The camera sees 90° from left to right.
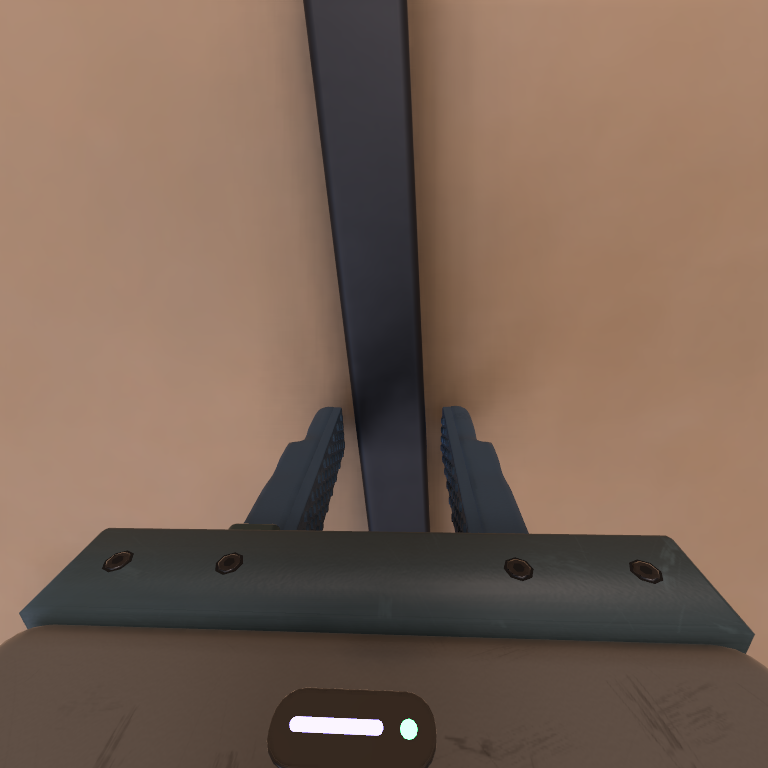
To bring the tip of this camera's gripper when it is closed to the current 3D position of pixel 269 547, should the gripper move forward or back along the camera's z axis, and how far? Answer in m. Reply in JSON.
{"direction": "back", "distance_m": 0.091}

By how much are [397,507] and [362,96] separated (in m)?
0.146

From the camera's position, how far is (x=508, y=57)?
123mm

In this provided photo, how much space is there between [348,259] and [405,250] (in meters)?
0.019

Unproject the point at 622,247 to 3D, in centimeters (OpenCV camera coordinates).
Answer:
(8.9, -5.1, 14.3)

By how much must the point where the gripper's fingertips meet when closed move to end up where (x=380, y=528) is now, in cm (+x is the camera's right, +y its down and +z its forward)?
(-0.5, 4.5, 0.7)

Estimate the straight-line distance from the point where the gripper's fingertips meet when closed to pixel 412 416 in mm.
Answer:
18

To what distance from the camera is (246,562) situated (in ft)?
0.224

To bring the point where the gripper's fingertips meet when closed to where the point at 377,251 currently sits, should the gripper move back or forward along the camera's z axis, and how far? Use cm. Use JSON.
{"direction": "back", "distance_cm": 3.8}

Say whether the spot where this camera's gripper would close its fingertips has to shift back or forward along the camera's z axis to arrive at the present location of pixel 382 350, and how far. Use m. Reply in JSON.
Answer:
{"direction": "back", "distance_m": 0.025}

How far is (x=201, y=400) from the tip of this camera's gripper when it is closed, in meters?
0.090

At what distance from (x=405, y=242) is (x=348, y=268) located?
0.020 m

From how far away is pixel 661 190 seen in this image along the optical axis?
0.135m

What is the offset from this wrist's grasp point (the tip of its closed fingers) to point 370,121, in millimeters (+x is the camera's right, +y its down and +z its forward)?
(-7, -94, -52)

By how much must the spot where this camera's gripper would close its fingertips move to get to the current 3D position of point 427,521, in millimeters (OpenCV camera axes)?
(15, 42, 5)

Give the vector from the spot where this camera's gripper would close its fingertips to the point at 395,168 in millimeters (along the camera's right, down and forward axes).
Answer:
(0, -83, -48)

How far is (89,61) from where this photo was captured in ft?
0.426

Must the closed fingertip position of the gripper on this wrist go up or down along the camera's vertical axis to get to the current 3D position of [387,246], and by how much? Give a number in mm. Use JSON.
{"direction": "up", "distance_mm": 63}

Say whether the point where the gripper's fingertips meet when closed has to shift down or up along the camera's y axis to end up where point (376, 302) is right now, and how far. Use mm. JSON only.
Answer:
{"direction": "up", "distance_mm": 46}

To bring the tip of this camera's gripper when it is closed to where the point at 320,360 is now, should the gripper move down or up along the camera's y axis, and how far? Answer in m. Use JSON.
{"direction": "up", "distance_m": 0.029}
